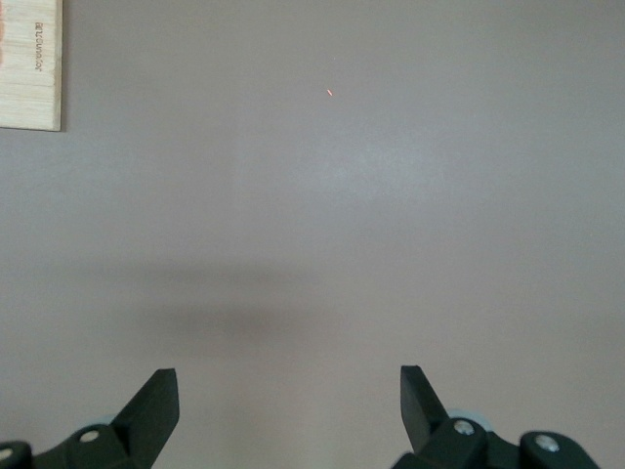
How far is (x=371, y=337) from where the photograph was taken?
24.31 inches

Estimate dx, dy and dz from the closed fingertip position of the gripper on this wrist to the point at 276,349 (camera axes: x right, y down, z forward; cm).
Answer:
(-5.2, 12.5, 45.4)

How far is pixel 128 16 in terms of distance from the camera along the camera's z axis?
0.577 meters

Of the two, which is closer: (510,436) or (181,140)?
(181,140)

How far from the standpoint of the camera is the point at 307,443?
24.81 inches

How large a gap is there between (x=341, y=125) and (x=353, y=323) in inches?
12.50

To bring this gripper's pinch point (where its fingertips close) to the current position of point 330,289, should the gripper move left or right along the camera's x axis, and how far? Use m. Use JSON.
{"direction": "right", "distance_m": 0.036}

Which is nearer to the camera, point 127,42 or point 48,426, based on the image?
point 127,42

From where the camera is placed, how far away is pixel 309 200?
60.0 centimetres

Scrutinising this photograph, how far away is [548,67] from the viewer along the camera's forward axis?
1.924 feet

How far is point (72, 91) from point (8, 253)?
0.280 metres

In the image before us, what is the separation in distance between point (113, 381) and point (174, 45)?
1.803 feet

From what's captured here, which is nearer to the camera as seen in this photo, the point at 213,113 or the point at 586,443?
the point at 213,113

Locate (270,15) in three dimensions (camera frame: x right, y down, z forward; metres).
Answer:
(-0.069, -0.341, 0.579)

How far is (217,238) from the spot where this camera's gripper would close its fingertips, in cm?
46.7

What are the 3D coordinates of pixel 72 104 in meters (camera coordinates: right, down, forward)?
(-0.379, -0.207, 0.586)

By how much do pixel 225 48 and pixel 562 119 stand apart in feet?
1.776

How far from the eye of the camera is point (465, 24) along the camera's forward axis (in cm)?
58.1

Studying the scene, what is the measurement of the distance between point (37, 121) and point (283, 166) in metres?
0.384

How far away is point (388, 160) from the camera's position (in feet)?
1.956

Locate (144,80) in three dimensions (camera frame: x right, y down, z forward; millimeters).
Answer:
(-266, -242, 585)

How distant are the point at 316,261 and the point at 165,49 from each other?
406 millimetres

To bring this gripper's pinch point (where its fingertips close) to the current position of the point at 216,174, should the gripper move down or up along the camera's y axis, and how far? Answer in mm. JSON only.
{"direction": "up", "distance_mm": 157}

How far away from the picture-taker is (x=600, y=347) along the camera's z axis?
0.621m

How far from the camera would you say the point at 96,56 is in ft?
1.906
